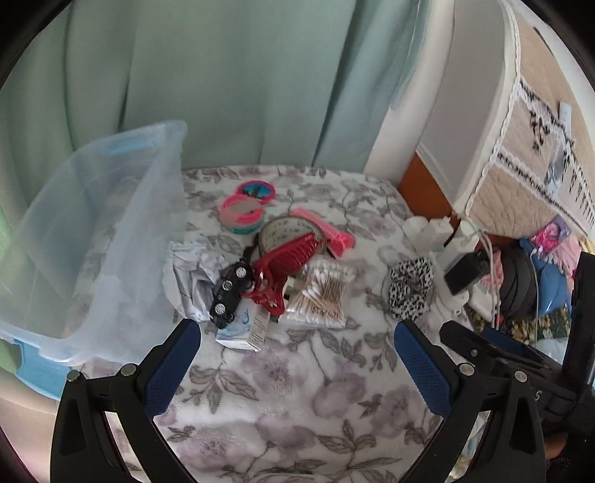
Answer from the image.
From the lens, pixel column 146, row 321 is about 0.171 m away.
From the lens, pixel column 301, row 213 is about 0.356 m away.
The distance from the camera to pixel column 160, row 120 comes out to 0.300 m.
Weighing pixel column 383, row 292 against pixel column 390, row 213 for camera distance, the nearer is pixel column 383, row 292.
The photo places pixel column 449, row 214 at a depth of 0.338 m.
